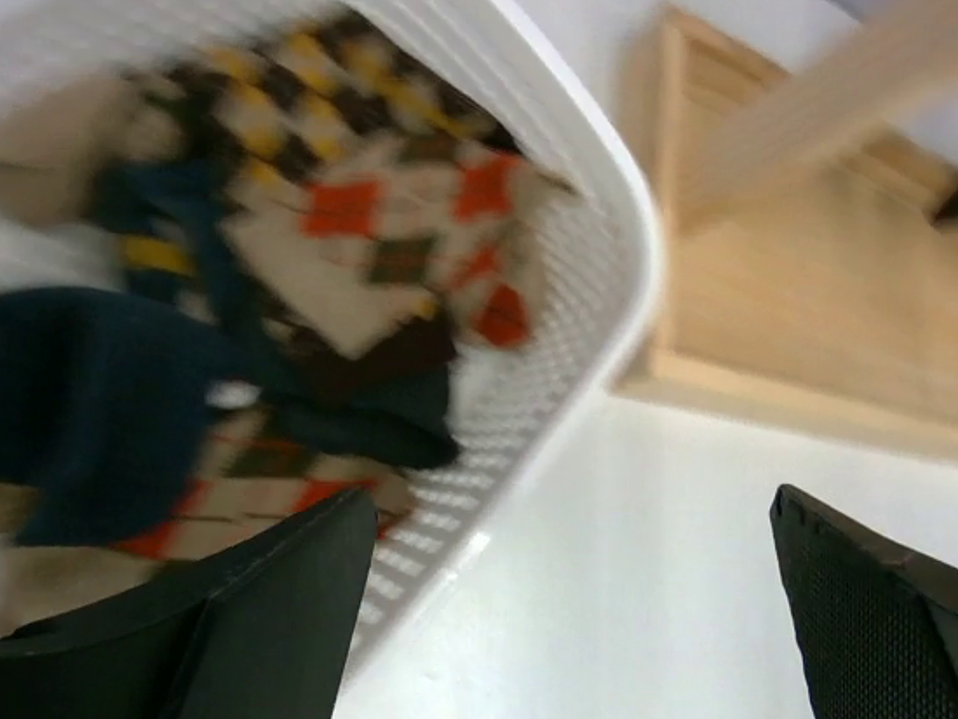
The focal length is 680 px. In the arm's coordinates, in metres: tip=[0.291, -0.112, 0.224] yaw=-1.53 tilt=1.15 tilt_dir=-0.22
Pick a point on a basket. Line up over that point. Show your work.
Basket: pixel (600, 239)
Spot straight below the gripper: (360, 532)
Offset right in the image ≈ 0.098 m
Offset up in the image ≈ 0.148 m
Image right, in the arm's axes = (cos(yaw), sin(yaw)) = (cos(-1.53), sin(-1.53)) = (0.041, -0.999)
Image up, in the arm's axes = (-sin(yaw), cos(yaw)) = (0.999, 0.041)
Move = offset right · image right + offset up · image up = 0.098 · (0.041, -0.999) + 0.148 · (0.999, 0.041) = (0.152, -0.092) m
New position = tip + move = (0.291, -0.112) + (0.152, -0.092) = (0.443, -0.204) m
Length of the move = √(0.152² + (-0.092)²) = 0.178 m
Lined up before the move (within 0.02 m)? 0.178 ≥ 0.02, so no
